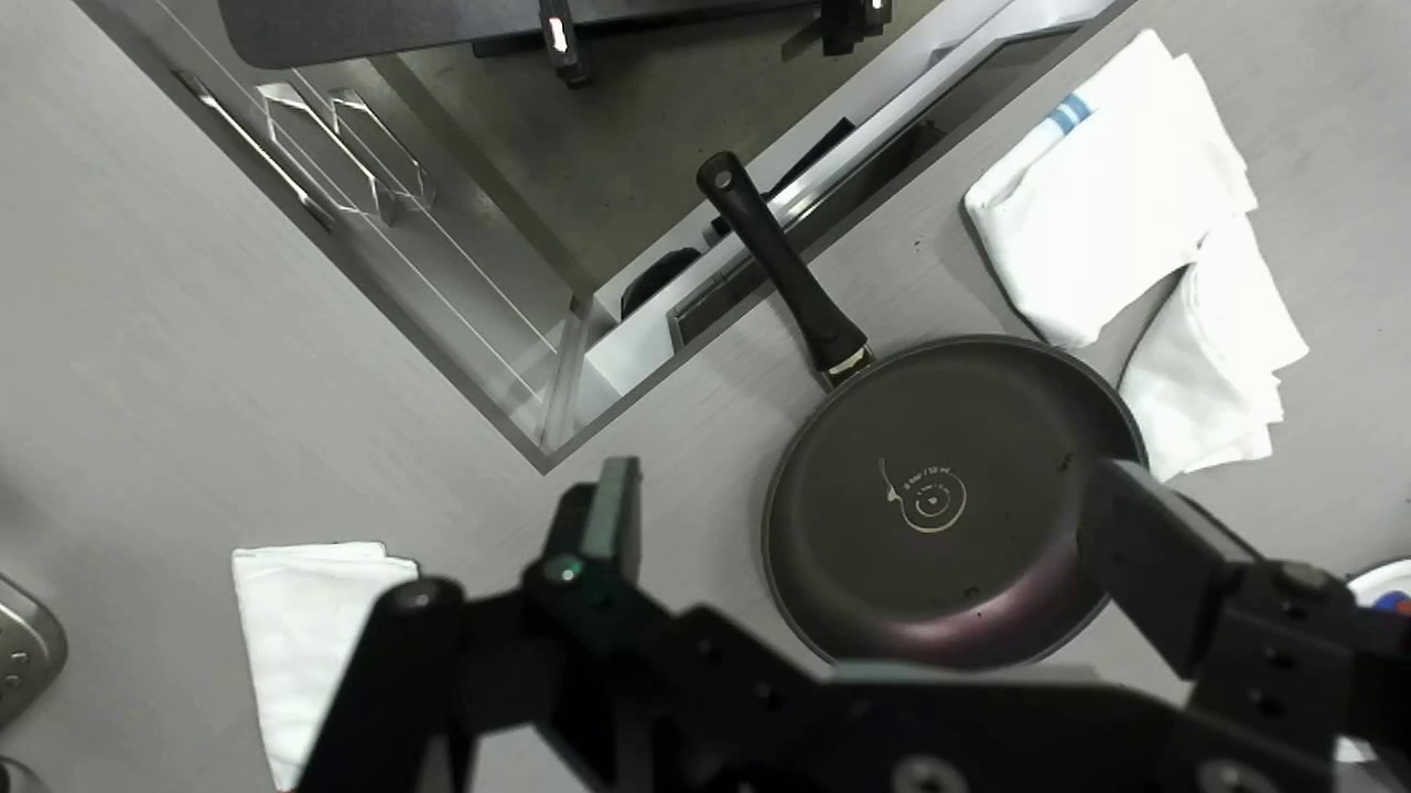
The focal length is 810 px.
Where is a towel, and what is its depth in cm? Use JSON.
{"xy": [1095, 207], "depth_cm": 61.3}
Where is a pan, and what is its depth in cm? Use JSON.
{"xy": [923, 504], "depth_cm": 69.4}
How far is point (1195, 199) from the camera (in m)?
0.621
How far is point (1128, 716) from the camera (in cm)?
9.2
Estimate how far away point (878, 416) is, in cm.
66.5
